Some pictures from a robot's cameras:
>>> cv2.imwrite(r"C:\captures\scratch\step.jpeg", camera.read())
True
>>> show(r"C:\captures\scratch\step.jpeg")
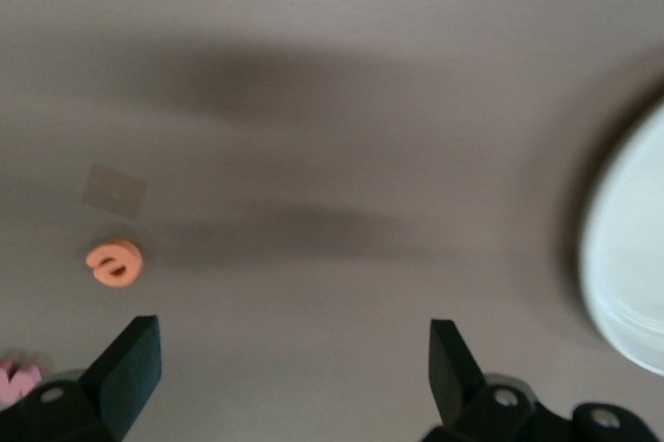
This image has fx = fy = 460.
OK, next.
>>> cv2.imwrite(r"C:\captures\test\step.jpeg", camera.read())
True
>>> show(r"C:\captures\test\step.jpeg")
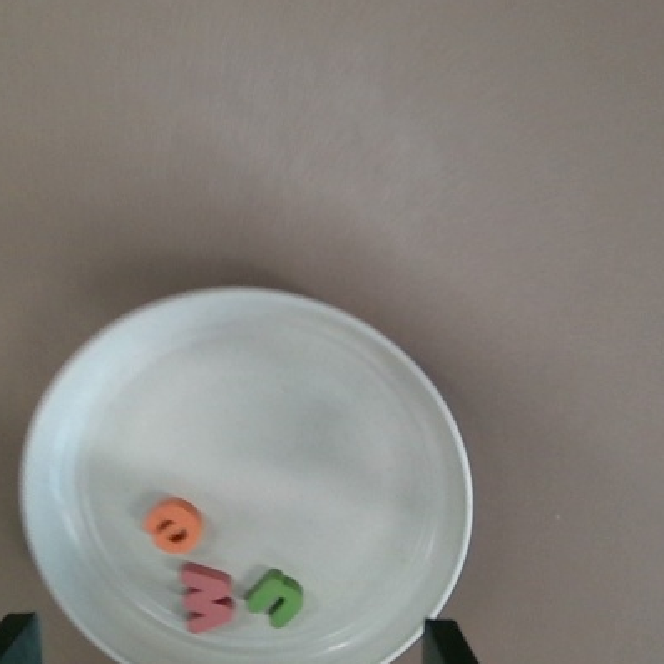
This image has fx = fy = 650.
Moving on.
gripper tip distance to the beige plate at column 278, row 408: 14.1 centimeters.
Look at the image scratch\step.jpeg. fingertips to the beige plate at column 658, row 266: 22.6 centimeters.
